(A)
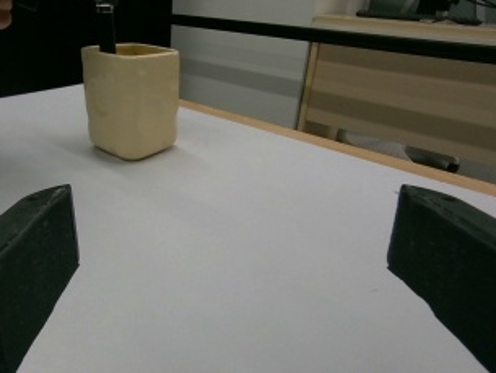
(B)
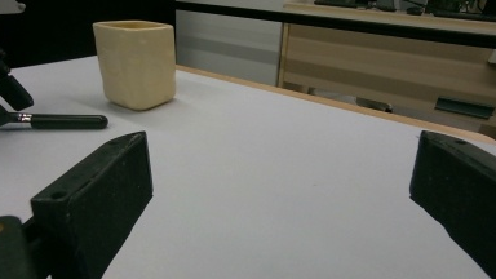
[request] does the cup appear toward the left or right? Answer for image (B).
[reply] Left.
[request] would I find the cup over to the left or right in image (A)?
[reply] Left.
